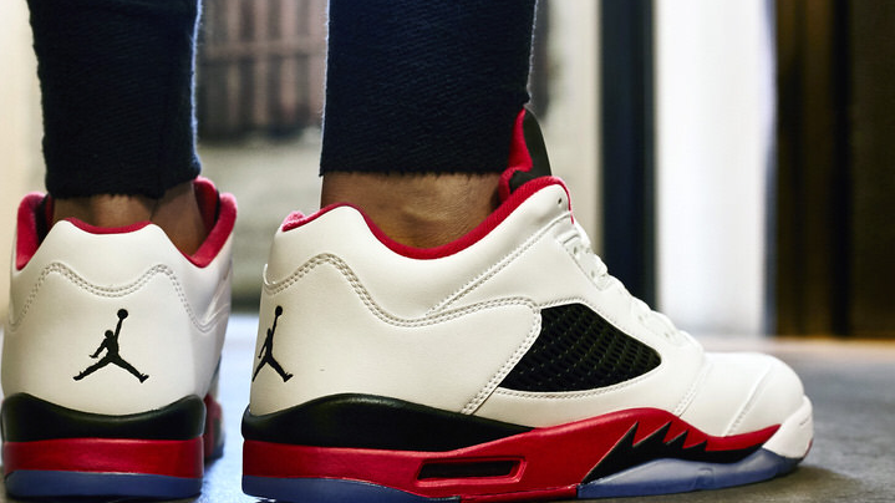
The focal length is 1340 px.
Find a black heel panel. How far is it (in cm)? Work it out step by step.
Pixel: (374, 426)
Edges: (242, 421), (530, 428)
Size in pixels = √((530 − 242)² + (428 − 421)²) = 288 px
Physical size ≈ 13.3 cm
Depth = focal length × physical size / size in pixels = 1340 × 13.3 / 288 = 61.9 cm
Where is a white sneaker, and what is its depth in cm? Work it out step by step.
Pixel: (492, 371)
Edges: (258, 341), (810, 406)
Size in pixels = √((810 − 258)² + (406 − 341)²) = 556 px
Physical size ≈ 26.5 cm
Depth = focal length × physical size / size in pixels = 1340 × 26.5 / 556 = 63.9 cm
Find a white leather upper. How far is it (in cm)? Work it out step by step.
Pixel: (482, 326)
Edges: (265, 293), (799, 382)
Size in pixels = √((799 − 265)² + (382 − 293)²) = 541 px
Physical size ≈ 25.6 cm
Depth = focal length × physical size / size in pixels = 1340 × 25.6 / 541 = 63.4 cm
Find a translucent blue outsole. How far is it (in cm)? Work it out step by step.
Pixel: (593, 489)
Edges: (245, 493), (798, 460)
Size in pixels = √((798 − 245)² + (493 − 460)²) = 554 px
Physical size ≈ 27.6 cm
Depth = focal length × physical size / size in pixels = 1340 × 27.6 / 554 = 66.8 cm
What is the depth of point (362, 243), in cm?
61.7
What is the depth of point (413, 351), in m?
0.621
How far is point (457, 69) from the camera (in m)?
0.631
